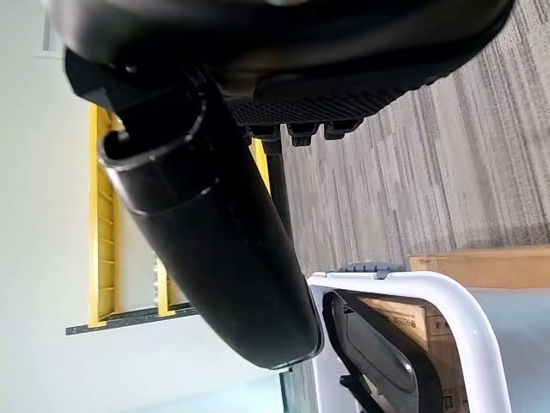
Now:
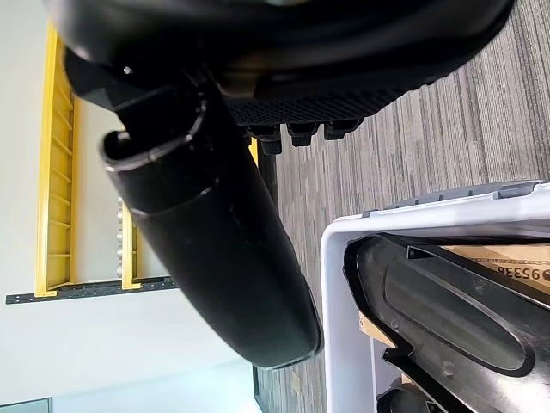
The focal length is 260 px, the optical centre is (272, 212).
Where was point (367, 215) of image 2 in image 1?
[327, 275]
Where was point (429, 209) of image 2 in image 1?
[351, 278]
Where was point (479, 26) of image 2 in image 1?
on the gripper
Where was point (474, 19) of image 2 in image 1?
on the gripper
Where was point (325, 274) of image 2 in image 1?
hidden
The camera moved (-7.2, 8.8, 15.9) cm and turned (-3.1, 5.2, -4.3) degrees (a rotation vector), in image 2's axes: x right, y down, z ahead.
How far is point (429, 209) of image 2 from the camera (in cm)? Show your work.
In image 1: (351, 278)
Lens distortion: small
Corrected for the turn = (351, 278) rotated by (3.1, -5.2, 4.3) degrees = (321, 267)
Shift in x = 321 - 429 = -108 px
Pixels from centre = 321 - 272 = 49 px
Depth = (focal length * move right - pixels from centre * move ahead) / shift = (260 * (-7.2) - 49 * 15.9) / (-108) = (-1872 - 779.1) / (-108) = -2651.1 / (-108) = 24.5 cm
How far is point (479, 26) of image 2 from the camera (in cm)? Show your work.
In image 1: it moves with the camera, so can't triangulate
Depth by eye ≈ 4.8 cm
